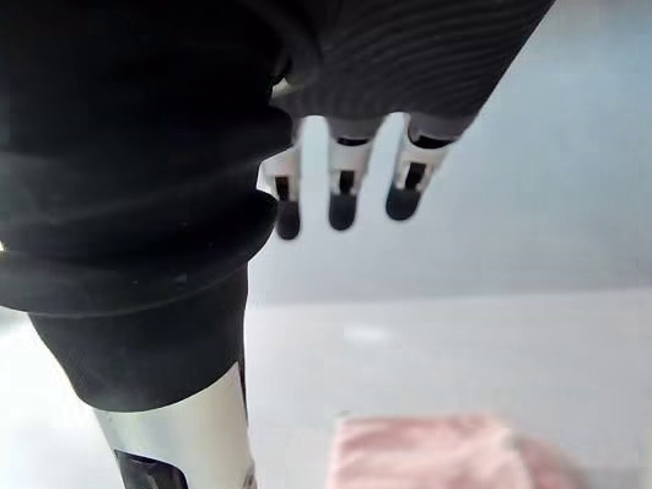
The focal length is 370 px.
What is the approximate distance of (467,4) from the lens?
6.3cm

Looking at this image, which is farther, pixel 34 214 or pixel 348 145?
pixel 348 145

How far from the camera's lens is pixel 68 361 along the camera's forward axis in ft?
0.196

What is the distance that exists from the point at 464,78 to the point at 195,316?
7.3 cm

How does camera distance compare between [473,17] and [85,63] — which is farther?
[473,17]

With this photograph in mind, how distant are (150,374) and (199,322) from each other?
12 mm

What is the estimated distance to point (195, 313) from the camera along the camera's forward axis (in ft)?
0.200

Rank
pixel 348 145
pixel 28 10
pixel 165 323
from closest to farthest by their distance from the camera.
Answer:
pixel 28 10 → pixel 165 323 → pixel 348 145

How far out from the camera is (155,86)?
4.7cm

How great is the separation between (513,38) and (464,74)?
0.40 inches

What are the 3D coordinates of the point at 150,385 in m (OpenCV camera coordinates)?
(-0.030, 0.024, 0.062)

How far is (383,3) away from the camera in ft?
0.202

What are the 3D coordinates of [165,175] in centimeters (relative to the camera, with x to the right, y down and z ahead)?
(-2.1, -0.9, 4.9)

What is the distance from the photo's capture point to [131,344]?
58mm

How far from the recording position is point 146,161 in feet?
0.158

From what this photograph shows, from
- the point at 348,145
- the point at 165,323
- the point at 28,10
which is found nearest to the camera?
the point at 28,10

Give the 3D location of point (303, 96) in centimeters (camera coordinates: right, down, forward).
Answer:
(-0.5, -3.3, 8.5)

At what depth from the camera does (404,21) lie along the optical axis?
65mm

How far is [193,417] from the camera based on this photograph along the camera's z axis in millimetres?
66

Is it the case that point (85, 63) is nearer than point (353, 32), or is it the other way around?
point (85, 63)

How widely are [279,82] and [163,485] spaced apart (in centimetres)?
7.8

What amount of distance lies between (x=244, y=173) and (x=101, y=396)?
45mm
